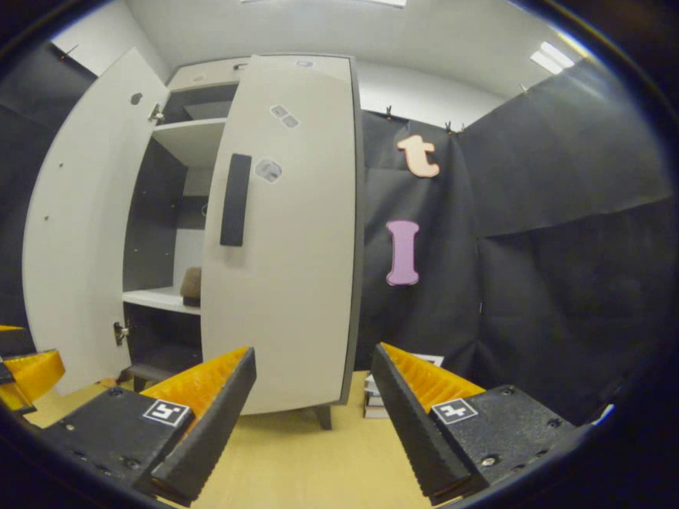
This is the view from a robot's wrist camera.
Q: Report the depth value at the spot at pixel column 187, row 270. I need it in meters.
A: 0.389 m, roughly.
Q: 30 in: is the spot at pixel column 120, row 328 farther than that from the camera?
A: No
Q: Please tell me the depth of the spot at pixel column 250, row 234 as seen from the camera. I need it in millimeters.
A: Its depth is about 367 mm.
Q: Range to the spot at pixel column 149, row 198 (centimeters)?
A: The camera is 46.0 cm from the spot at pixel column 149, row 198.
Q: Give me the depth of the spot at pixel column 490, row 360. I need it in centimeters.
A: Maybe 91.8 cm.
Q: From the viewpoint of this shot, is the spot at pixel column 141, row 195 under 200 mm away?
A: No
